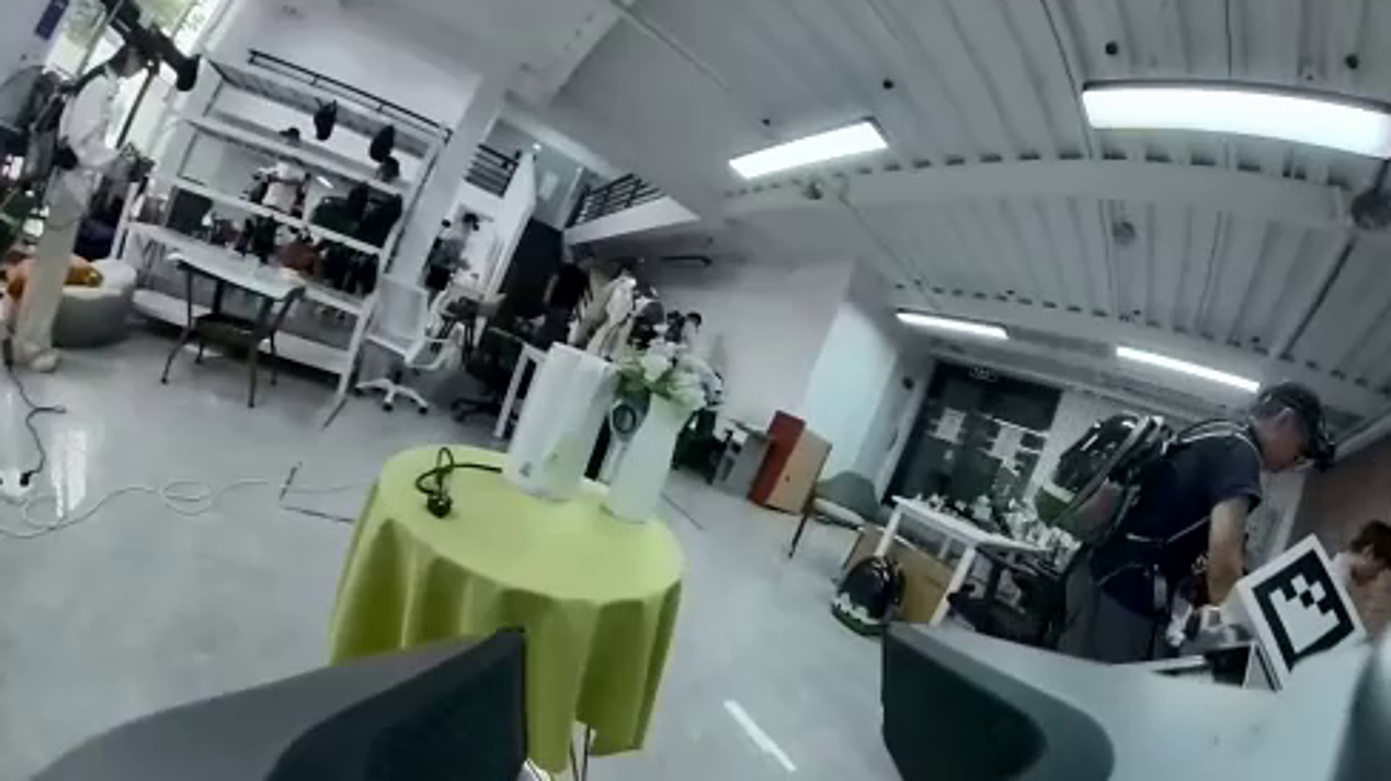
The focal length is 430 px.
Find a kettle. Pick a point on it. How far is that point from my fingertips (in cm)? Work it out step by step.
Where the fingertips would meet: at (733, 629), depth: about 11.0 cm
Kettle: at (560, 420), depth: about 66.2 cm
Forward = object depth - fingertip depth = 66.2 - 11.0 = 55.2 cm
Right of the fingertips: about -23.8 cm
Down from the fingertips: about -7.2 cm
Distance = sqrt(forward^2 + right^2 + down^2) = sqrt(55.2^2 + (-23.8)^2 + (-7.2)^2) = 60.5 cm
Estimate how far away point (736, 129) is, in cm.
278.8
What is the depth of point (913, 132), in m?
2.102
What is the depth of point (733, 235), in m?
4.719
